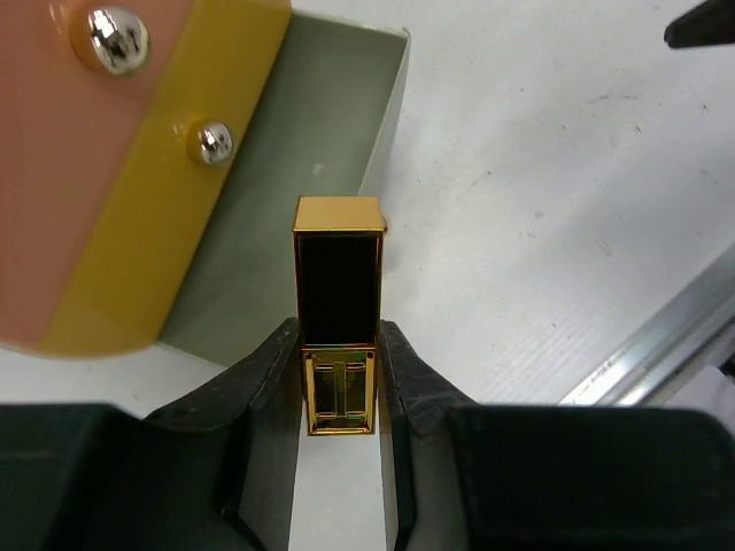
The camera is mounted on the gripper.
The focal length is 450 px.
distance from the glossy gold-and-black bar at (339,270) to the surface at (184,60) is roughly 13 cm
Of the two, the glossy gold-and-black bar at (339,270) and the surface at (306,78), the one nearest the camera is the glossy gold-and-black bar at (339,270).
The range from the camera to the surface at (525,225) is 33 cm.
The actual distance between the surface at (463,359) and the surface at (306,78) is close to 22 cm.
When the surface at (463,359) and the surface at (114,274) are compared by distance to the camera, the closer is the surface at (114,274).
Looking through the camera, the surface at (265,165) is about 33 cm away.
